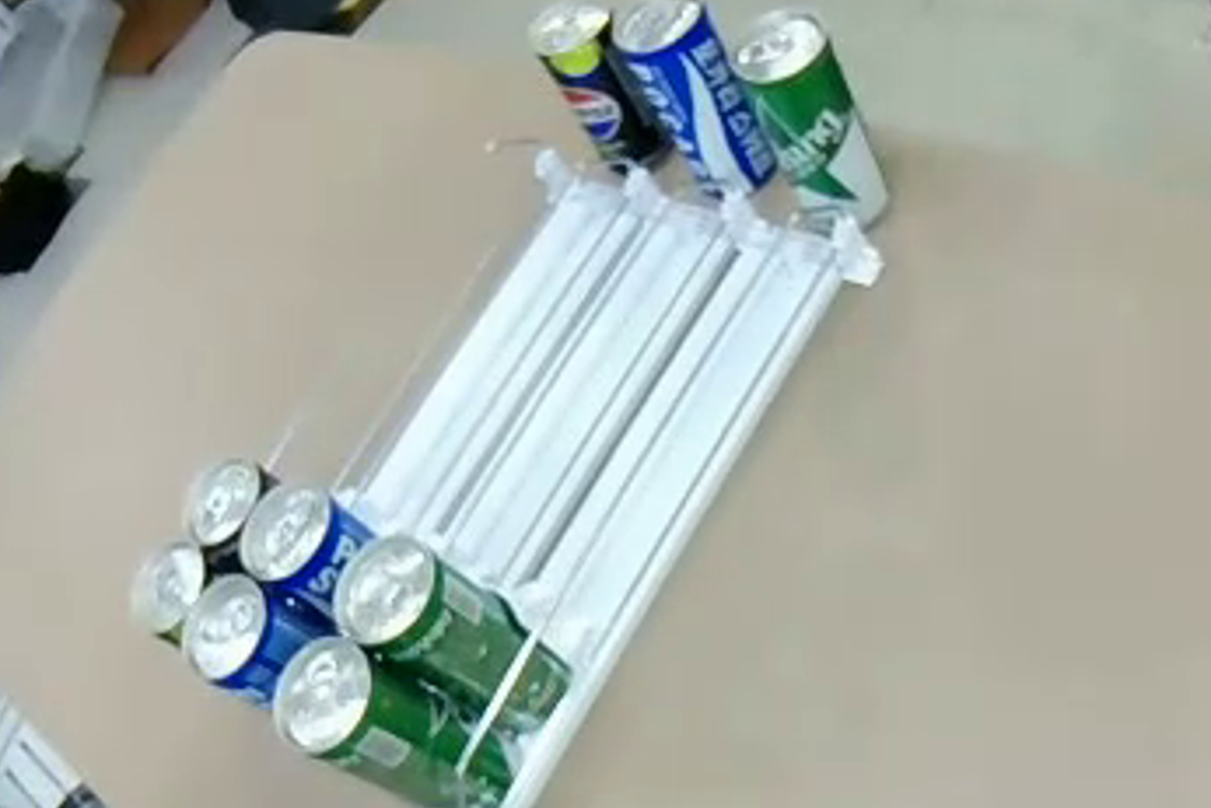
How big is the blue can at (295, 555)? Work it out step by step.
Actual size ≈ 5.0 cm
Endpoints: (276, 593), (327, 498)
Apparent size = √((327 - 276)² + (593 - 498)²) = 108 px
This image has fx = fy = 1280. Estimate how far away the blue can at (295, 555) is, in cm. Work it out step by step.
Depth = focal length · actual size / apparent size = 1280 · 5.0 / 108 = 59.3 cm
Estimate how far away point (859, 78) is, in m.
1.999
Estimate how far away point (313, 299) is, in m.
0.853
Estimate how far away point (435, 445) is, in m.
0.744
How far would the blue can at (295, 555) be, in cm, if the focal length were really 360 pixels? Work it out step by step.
Depth = focal length · actual size / apparent size = 360 · 5.0 / 108 = 16.7 cm
